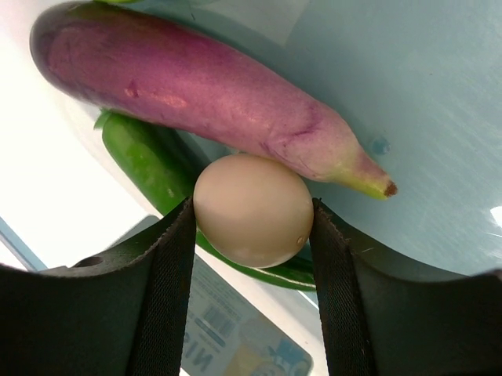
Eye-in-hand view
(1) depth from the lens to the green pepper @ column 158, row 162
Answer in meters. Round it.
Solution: 0.16
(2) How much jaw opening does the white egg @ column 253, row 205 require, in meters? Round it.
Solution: 0.05
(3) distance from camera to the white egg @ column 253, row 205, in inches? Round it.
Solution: 5
